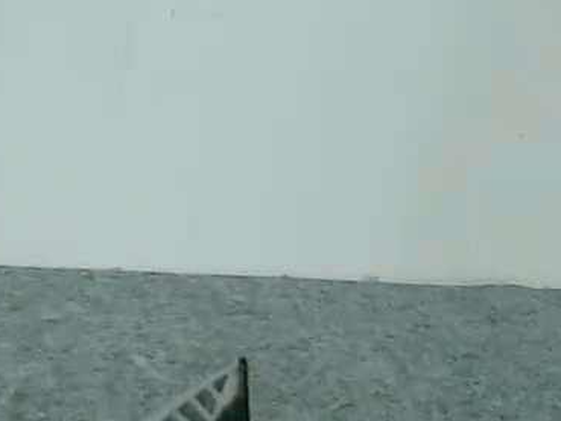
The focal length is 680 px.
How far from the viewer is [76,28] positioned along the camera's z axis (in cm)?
42.3

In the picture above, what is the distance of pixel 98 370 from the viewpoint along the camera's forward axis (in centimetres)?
36.7

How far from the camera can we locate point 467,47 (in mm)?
442

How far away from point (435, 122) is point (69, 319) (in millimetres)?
266

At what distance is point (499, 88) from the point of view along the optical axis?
45.6cm

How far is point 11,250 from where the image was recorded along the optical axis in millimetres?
481

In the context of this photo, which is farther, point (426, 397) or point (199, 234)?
point (199, 234)

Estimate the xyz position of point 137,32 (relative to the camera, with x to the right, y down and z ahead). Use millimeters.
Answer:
(-85, -105, 427)

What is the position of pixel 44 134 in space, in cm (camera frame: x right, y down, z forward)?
(-14.9, -4.7, 45.2)

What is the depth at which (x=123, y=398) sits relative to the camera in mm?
349

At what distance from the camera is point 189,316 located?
0.414m

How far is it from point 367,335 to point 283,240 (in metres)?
0.118

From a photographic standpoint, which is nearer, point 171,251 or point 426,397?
point 426,397

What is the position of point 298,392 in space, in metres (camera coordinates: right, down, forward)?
(0.010, 0.097, 0.359)

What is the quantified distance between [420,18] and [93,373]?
0.285m

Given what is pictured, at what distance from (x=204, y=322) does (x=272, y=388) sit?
7.0 centimetres

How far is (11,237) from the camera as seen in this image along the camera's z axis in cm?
47.8

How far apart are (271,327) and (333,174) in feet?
0.413

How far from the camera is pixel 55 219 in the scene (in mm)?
478

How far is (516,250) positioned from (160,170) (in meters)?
0.271
